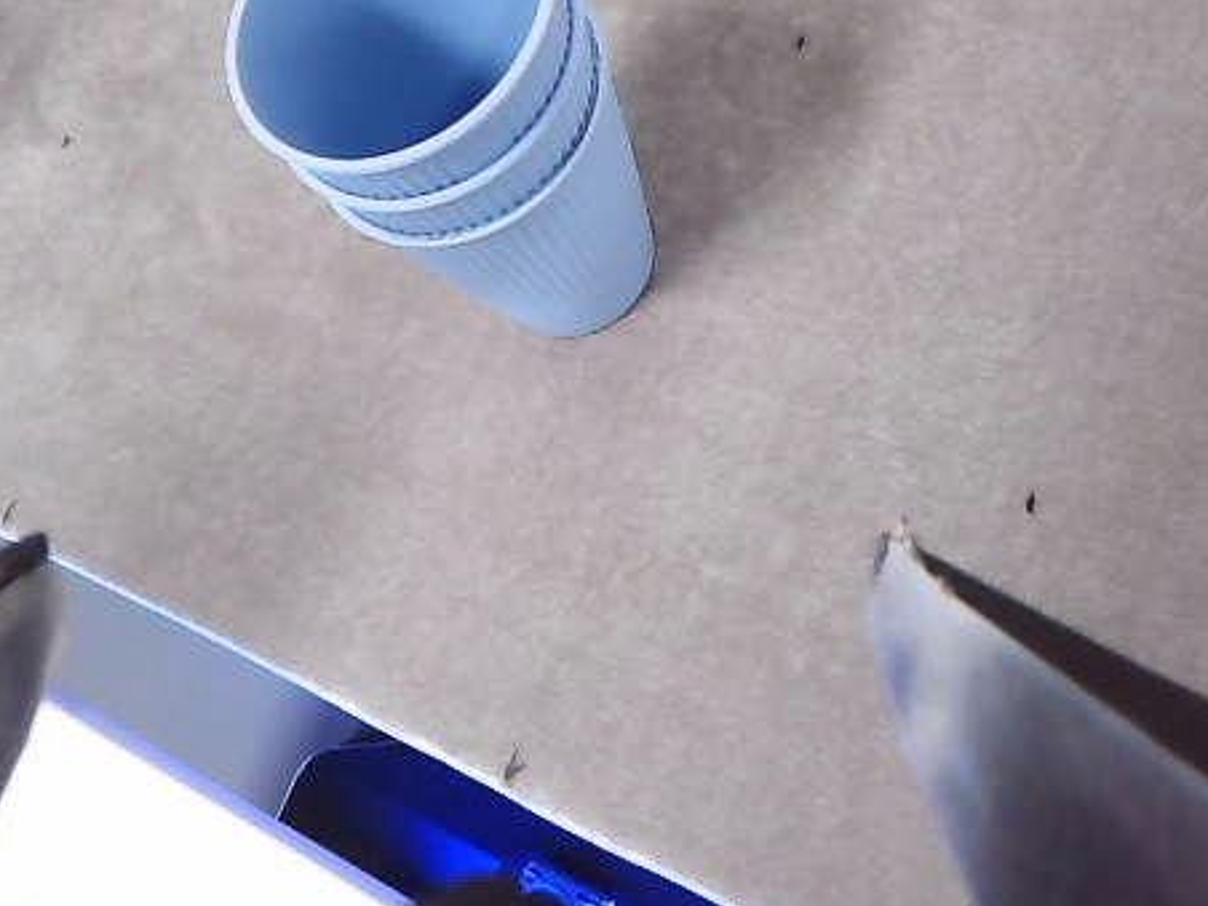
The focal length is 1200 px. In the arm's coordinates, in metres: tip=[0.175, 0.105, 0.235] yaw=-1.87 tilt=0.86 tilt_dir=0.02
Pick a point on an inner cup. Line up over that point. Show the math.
Inner cup: pixel (388, 9)
Spot straight below the gripper: (740, 762)
Error right in the image: about -0.061 m
Error up in the image: about 0.176 m
Image right, in the arm's axes = (cos(yaw), sin(yaw)) = (cos(-1.87), sin(-1.87)) = (-0.295, -0.956)
Image up, in the arm's axes = (-sin(yaw), cos(yaw)) = (0.956, -0.295)
Move = error right * image right + error up * image up = -0.061 * (-0.295, -0.956) + 0.176 * (0.956, -0.295) = (0.186, 0.006) m
New position = tip + move = (0.175, 0.105) + (0.186, 0.006) = (0.361, 0.111) m
Length of the move = sqrt(0.186^2 + 0.006^2) = 0.186 m
Lined up to begin with (within 0.02 m)? 0.186 >= 0.02, so no
